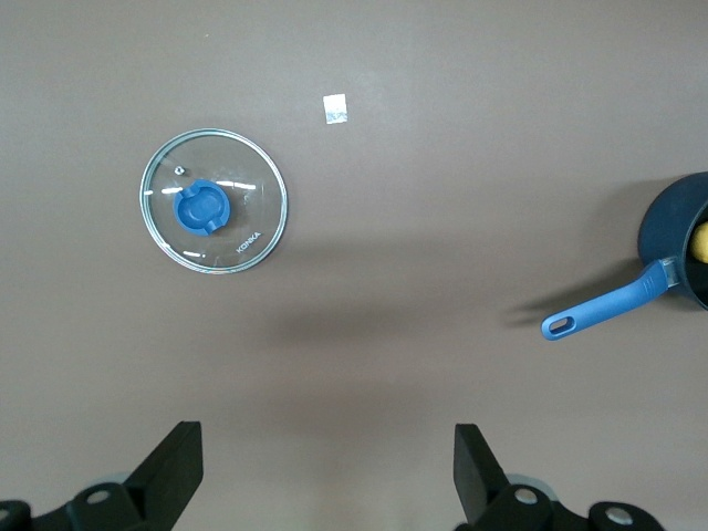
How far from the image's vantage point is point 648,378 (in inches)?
23.40

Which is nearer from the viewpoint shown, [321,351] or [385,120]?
[385,120]

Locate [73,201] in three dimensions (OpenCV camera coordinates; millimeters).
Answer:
(-337, -81, 505)

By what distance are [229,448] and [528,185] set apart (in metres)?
0.53

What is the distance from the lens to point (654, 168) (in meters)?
0.53

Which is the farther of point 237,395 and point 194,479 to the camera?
point 237,395

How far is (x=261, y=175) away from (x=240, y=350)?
0.23 metres

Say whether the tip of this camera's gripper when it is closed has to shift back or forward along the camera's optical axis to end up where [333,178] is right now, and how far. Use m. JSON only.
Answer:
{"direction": "forward", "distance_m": 0.347}

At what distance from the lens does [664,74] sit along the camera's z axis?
49.9cm

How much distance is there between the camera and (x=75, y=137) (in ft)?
1.60

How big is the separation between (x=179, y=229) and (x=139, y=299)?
107 millimetres

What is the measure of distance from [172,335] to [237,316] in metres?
0.09

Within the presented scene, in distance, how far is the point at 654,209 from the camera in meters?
0.53

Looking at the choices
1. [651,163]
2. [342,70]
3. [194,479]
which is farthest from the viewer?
[651,163]

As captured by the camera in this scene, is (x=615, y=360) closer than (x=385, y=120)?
No

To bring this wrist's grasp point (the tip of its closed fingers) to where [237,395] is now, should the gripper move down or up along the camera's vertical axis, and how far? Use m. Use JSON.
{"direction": "down", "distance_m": 0.106}

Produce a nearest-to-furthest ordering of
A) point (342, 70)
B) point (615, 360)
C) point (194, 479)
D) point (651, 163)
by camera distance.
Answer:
1. point (194, 479)
2. point (342, 70)
3. point (651, 163)
4. point (615, 360)

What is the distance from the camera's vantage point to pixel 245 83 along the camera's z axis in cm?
48.2

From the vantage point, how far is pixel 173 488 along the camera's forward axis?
127 mm

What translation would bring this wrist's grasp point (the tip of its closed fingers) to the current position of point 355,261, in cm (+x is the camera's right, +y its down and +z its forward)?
(0.8, -7.3, 37.3)

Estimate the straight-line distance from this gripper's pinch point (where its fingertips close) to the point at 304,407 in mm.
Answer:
441

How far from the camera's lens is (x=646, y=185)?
530 millimetres

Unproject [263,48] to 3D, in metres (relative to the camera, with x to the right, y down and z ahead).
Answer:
(-0.104, -0.247, 0.474)

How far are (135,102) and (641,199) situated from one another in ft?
2.03

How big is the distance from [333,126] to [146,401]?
0.43m

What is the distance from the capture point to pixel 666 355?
587 millimetres

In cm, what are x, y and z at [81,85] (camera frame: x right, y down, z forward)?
(-30.9, -20.7, 47.5)
